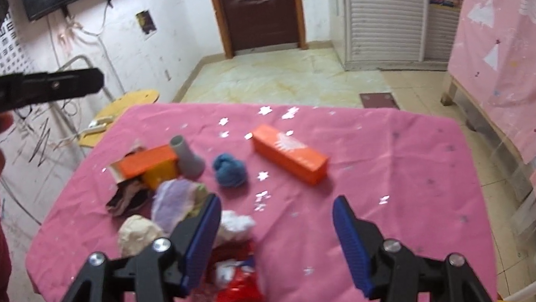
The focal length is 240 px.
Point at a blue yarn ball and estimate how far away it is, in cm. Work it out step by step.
Pixel: (229, 169)
Edge pixels: (224, 153), (235, 188)
Size in pixels = √((235 - 224)² + (188 - 153)²) = 37 px
True size ≈ 3.7 cm
Depth = focal length · true size / size in pixels = 240 · 3.7 / 37 = 24.0 cm
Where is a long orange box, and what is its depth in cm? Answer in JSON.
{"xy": [292, 154], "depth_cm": 23.4}
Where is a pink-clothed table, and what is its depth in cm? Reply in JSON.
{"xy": [387, 171], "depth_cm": 22.6}
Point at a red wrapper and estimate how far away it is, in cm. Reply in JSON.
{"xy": [238, 289], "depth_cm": 13.3}
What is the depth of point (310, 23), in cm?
222.0
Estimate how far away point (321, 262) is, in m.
0.172
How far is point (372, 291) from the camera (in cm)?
5.8
